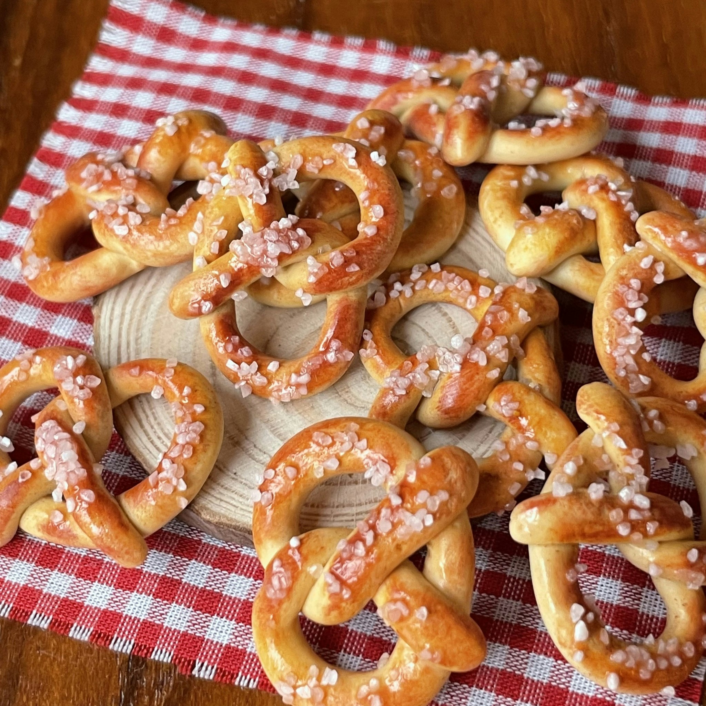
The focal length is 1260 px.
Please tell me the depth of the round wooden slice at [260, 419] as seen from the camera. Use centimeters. 12.3 cm.
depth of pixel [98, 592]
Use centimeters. 12.0 cm.
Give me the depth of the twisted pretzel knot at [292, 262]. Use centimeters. 12.1 cm.
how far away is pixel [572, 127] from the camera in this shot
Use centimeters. 12.7 cm.
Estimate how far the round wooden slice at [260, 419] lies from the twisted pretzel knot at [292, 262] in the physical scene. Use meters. 0.016 m.
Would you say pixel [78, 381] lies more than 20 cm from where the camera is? Nope.
